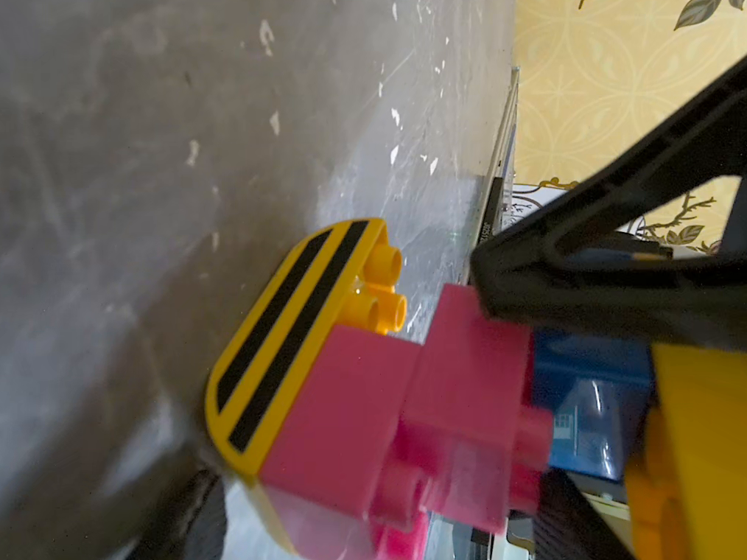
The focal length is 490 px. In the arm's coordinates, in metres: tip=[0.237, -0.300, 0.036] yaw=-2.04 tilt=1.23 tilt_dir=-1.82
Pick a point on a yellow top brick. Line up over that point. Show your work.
Yellow top brick: pixel (743, 480)
Where the gripper would land: (367, 497)
Gap right in the picture ≈ 0.005 m
Gap up in the picture ≈ 0.017 m
Picture right, in the arm's axes = (cos(yaw), sin(yaw)) = (cos(-2.04), sin(-2.04)) = (-0.452, -0.892)
Picture up, in the arm's axes = (-sin(yaw), cos(yaw)) = (0.892, -0.452)
Move = gap right × picture right + gap up × picture up = 0.005 × (-0.452, -0.892) + 0.017 × (0.892, -0.452) = (0.013, -0.012) m
Target = tip + move = (0.237, -0.300) + (0.013, -0.012) = (0.250, -0.312) m
Length of the move = √(0.013² + (-0.012)²) = 0.018 m
Lined up to begin with (within 0.02 m)? 0.018 < 0.02, so yes
